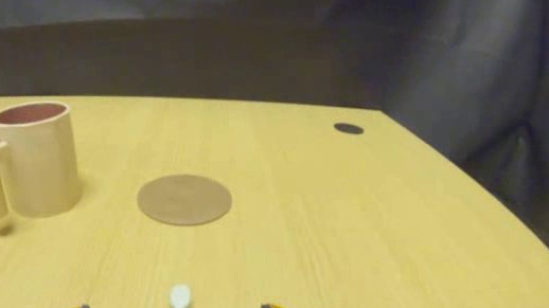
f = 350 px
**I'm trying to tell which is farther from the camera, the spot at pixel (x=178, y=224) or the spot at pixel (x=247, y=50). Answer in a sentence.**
Between the spot at pixel (x=178, y=224) and the spot at pixel (x=247, y=50), the greater distance from the camera belongs to the spot at pixel (x=247, y=50).

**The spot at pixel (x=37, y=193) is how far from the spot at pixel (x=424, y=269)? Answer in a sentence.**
The Euclidean distance from the spot at pixel (x=424, y=269) to the spot at pixel (x=37, y=193) measures 346 mm.

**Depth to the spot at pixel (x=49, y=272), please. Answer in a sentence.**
From the viewpoint of this photo, the spot at pixel (x=49, y=272) is 193 mm away.

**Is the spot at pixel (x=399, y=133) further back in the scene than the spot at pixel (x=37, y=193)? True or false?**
True.

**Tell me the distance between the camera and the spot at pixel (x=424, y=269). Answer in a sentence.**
The z-distance from the camera to the spot at pixel (x=424, y=269) is 259 mm.

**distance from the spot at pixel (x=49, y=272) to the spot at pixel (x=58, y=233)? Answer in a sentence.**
The spot at pixel (x=49, y=272) and the spot at pixel (x=58, y=233) are 53 mm apart.

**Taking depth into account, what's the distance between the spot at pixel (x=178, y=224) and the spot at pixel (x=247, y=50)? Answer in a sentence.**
The spot at pixel (x=247, y=50) lies at a distance from the spot at pixel (x=178, y=224) of about 453 mm.

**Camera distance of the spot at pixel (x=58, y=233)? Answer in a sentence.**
From the lens, the spot at pixel (x=58, y=233) is about 236 mm away.

